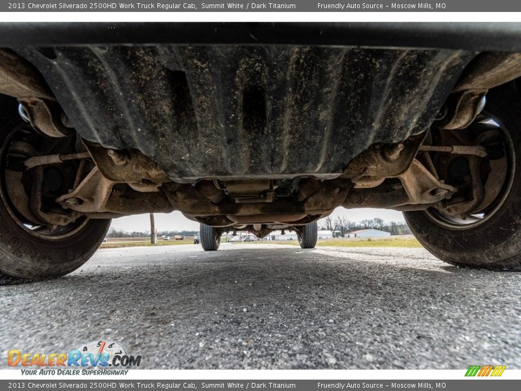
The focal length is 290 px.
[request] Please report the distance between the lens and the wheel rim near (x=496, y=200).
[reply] around 87.5 centimeters
